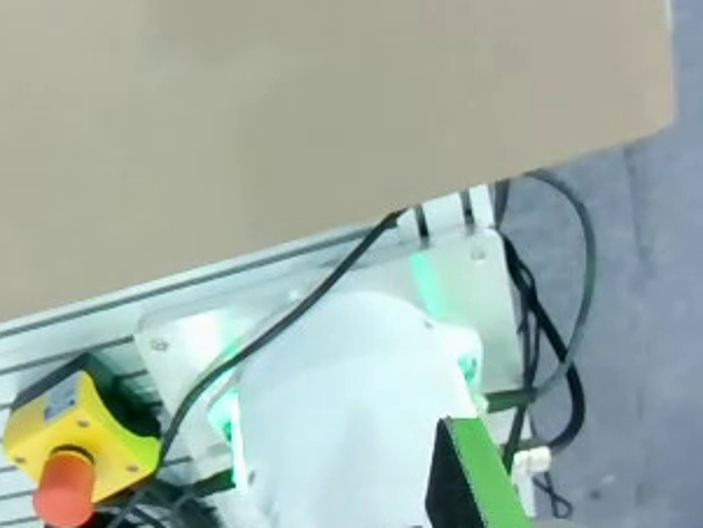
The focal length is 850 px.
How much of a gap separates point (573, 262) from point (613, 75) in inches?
47.44

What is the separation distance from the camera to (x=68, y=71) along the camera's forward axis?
0.986 feet

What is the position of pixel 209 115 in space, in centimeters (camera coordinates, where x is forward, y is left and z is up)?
(32.1, 5.4, 5.7)

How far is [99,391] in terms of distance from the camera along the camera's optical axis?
1.792 ft

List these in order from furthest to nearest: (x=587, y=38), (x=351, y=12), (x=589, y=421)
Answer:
(x=589, y=421) → (x=587, y=38) → (x=351, y=12)

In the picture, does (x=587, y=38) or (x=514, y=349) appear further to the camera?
(x=514, y=349)

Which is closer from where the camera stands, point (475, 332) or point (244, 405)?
point (244, 405)

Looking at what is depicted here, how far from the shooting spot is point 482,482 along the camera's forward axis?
0.123m

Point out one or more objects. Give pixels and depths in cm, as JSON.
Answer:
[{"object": "yellow stop button", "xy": [73, 447], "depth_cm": 51.2}]

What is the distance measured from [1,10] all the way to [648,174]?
1.317m

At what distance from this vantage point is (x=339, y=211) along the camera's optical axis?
0.354m

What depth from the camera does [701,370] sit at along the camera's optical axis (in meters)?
1.719

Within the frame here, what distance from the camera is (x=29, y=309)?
1.173 feet

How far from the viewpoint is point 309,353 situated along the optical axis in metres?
0.504

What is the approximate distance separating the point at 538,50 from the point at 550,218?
45.41 inches

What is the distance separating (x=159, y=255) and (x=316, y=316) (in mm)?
178

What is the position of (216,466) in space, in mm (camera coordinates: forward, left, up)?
(582, 92, -143)

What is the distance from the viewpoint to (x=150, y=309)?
1.737ft
